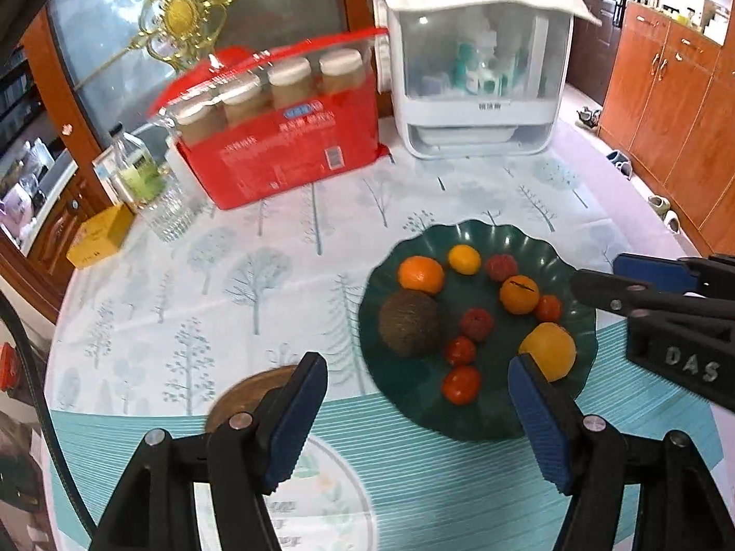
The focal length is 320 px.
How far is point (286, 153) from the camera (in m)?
0.397
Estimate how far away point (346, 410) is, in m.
0.276
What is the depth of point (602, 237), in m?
0.381
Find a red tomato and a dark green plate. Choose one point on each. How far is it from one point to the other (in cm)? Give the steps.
Red tomato: pixel (463, 382), depth ≈ 25.7 cm
Dark green plate: pixel (411, 382), depth ≈ 27.8 cm
Gap in the image plane ≈ 4.4 cm
Depth gap = 27.8 − 25.7 = 2.1 cm
Distance = √(gap in the image plane² + depth gap²) = √(4.4² + 2.1²) = 4.9 cm
